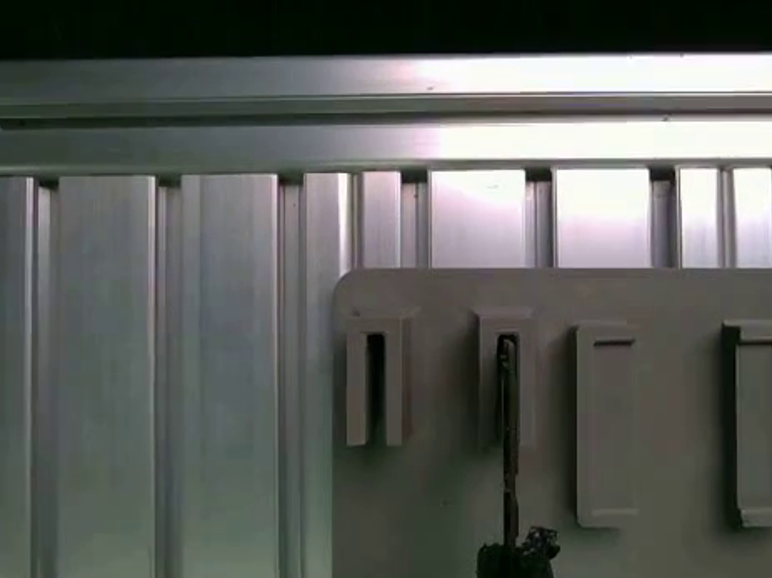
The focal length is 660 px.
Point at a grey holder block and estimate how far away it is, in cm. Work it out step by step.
Pixel: (761, 350)
Edge pixels: (760, 321), (766, 526)
Size in the image = sqrt((766 - 760)^2 + (526 - 321)^2) = 205 px
Real size: about 6.0 cm
Distance = focal length * real size / size in the image = 660 * 6.0 / 205 = 19.3 cm
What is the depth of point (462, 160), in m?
0.21
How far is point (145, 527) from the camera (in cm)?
20.7
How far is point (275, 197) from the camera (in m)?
0.21
